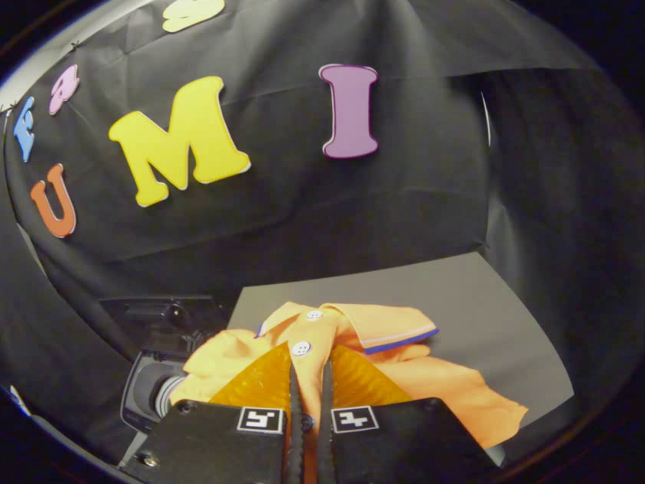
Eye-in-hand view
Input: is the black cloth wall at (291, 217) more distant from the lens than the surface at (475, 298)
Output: Yes.
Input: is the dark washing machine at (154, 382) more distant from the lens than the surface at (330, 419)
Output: Yes.
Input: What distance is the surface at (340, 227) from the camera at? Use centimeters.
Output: I'd say 67.4 cm.
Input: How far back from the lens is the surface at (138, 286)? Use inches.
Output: Maybe 27.8 in.
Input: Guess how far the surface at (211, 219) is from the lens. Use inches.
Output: I'd estimate 24.1 in.
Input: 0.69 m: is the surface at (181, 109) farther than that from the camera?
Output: No.
